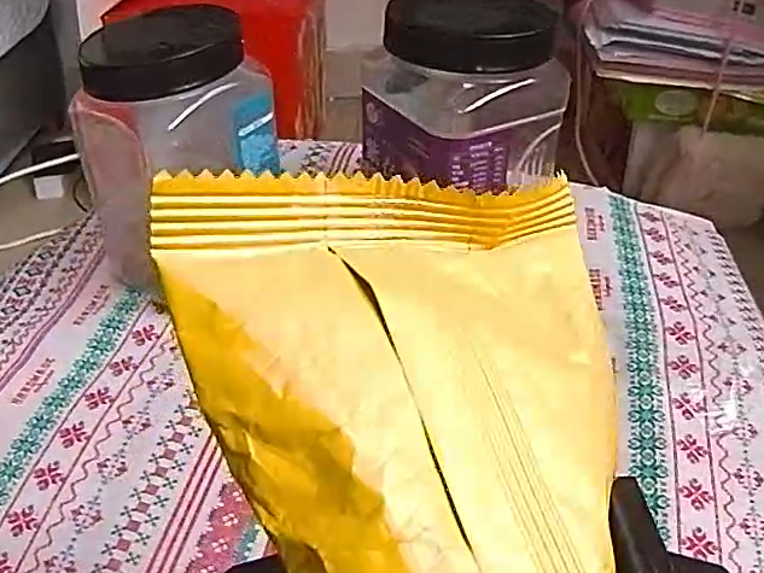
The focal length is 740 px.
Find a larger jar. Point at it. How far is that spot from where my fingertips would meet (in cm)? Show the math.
Where the fingertips would meet: pixel (477, 512), depth ~ 13.1 cm
Larger jar: pixel (468, 85), depth ~ 36.1 cm
Ahead = object depth - fingertip depth = 36.1 - 13.1 = 23.0 cm
Right of the fingertips ~ -0.5 cm
Down from the fingertips ~ -15.2 cm
Straight-line distance = sqrt(ahead**2 + right**2 + down**2) = sqrt(23.0**2 + (-0.5)**2 + (-15.2)**2) = 27.6 cm
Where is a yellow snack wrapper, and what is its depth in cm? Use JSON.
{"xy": [402, 367], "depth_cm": 9.4}
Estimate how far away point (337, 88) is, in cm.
127.3
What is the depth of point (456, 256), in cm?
11.1
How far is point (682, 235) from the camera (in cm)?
53.4
